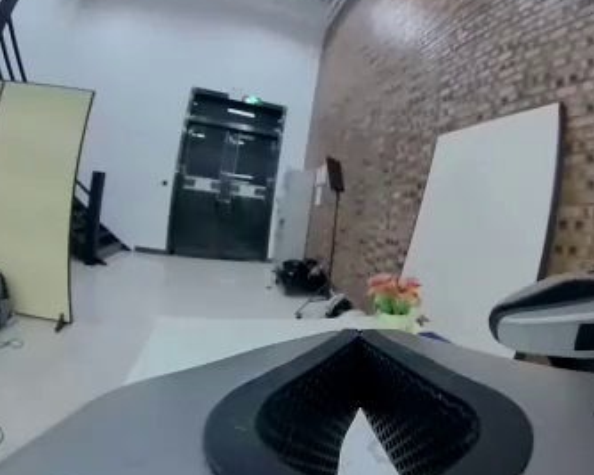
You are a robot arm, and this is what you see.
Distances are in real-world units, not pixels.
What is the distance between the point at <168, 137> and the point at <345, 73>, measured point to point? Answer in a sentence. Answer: The point at <345, 73> lies at a distance from the point at <168, 137> of about 349 cm.
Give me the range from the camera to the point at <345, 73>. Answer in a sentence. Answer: The point at <345, 73> lies at roughly 364 cm from the camera.
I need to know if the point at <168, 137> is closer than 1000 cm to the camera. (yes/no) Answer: Yes
